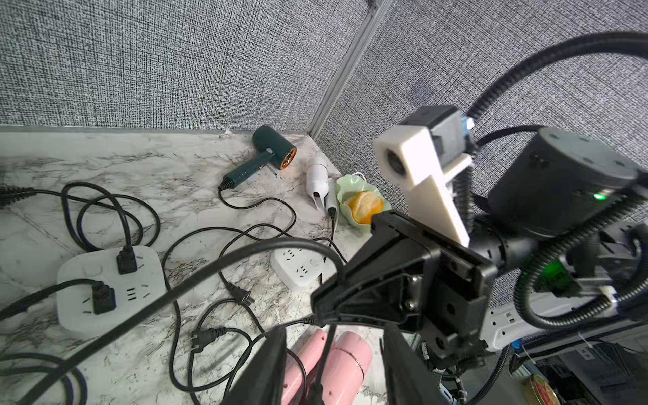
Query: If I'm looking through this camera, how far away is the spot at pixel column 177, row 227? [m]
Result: roughly 0.40 metres
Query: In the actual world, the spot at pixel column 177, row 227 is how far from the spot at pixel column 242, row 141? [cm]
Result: roughly 32 centimetres
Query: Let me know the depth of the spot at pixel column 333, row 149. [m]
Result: roughly 0.92 metres
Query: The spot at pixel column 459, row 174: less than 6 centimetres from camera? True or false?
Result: false
